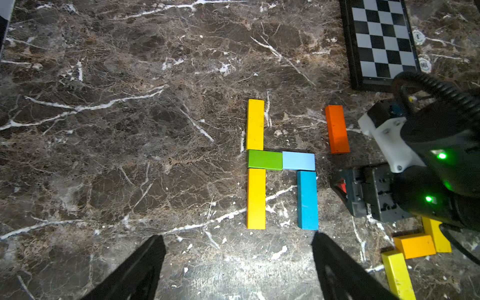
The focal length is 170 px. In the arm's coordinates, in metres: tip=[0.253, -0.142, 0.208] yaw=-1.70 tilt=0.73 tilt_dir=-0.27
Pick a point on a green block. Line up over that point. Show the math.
Green block: at (265, 160)
Spot straight below the gripper: (221, 209)
Gap right in the picture ≈ 0.074 m
Gap up in the picture ≈ 0.075 m
Picture right, in the arm's axes = (cos(yaw), sin(yaw)) = (cos(-1.70), sin(-1.70)) = (-0.129, -0.992)
Picture up, in the arm's axes = (-sin(yaw), cos(yaw)) = (0.992, -0.129)
Move = gap right × picture right + gap up × picture up = 0.074 × (-0.129, -0.992) + 0.075 × (0.992, -0.129) = (0.065, -0.083) m
Goal = tip + move = (0.253, -0.142) + (0.065, -0.083) = (0.318, -0.225) m
Length of the move = √(0.065² + (-0.083)²) = 0.105 m
Lined up to begin with (within 0.02 m)? 0.105 ≥ 0.02, so no
